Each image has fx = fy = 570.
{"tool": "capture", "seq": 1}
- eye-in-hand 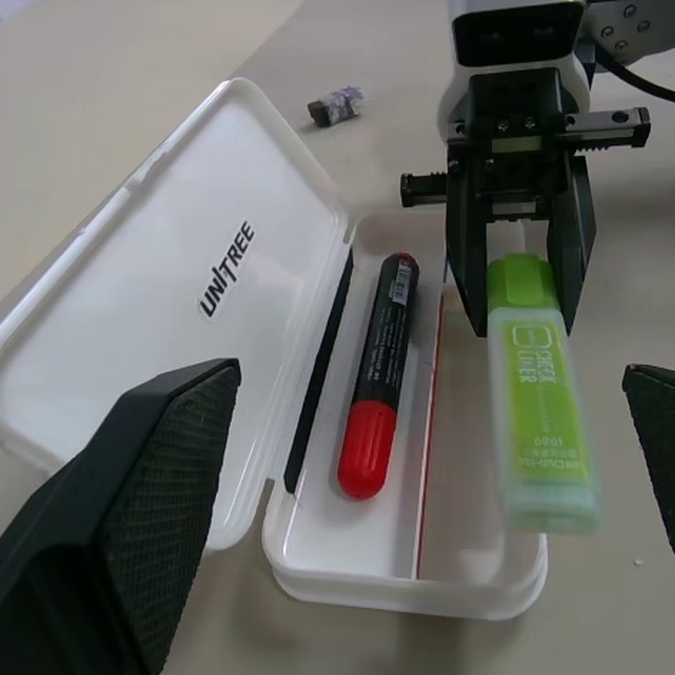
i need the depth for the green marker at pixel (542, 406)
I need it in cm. 15.3
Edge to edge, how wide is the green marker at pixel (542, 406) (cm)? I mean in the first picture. 2.4
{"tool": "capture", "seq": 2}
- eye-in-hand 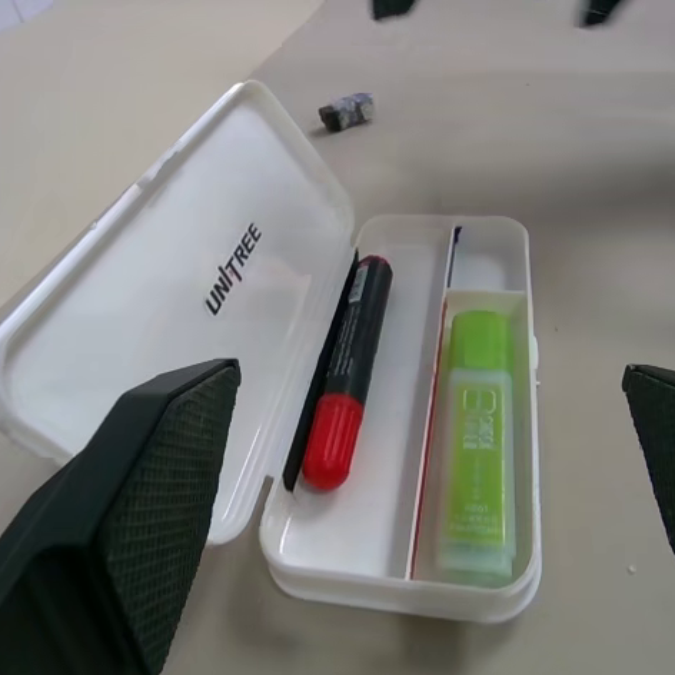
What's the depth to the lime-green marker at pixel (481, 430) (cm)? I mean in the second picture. 19.9
